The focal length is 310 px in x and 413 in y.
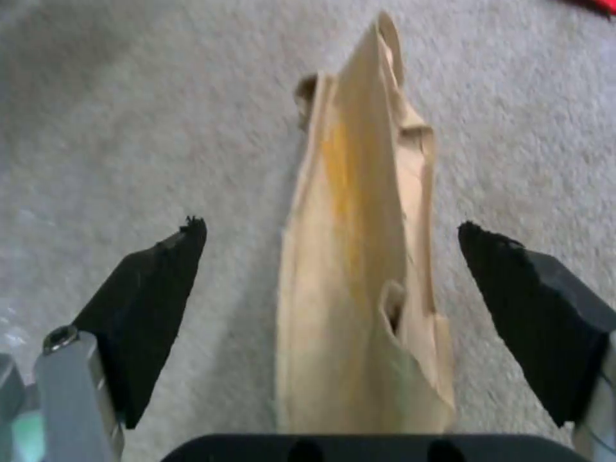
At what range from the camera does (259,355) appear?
155 millimetres

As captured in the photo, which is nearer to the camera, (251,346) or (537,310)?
(537,310)

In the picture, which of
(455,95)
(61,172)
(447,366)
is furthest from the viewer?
(455,95)

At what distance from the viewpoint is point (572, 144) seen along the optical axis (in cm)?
21.8

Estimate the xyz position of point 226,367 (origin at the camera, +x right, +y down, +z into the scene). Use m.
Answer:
(-0.040, 0.050, 0.151)

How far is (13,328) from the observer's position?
153 millimetres

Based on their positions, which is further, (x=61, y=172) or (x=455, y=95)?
(x=455, y=95)

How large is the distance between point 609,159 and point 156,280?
0.934ft

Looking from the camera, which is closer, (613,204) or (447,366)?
(447,366)

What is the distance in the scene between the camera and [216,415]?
0.468ft

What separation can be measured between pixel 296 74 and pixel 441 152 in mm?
113

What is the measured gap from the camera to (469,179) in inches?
7.93

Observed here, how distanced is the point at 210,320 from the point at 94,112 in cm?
14.3

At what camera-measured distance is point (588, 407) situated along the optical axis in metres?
0.074

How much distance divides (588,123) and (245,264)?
257 mm

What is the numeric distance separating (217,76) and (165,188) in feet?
0.262

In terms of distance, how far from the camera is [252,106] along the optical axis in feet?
0.715

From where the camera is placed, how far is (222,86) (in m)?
0.224

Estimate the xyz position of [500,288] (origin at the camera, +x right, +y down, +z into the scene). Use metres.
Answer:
(0.063, 0.014, 0.101)

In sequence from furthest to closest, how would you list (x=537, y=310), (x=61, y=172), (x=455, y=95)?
(x=455, y=95) → (x=61, y=172) → (x=537, y=310)

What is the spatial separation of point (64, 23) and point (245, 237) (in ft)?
0.685

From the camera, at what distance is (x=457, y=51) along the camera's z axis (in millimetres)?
253

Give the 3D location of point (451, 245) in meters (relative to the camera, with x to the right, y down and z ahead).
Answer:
(0.084, 0.006, 0.182)
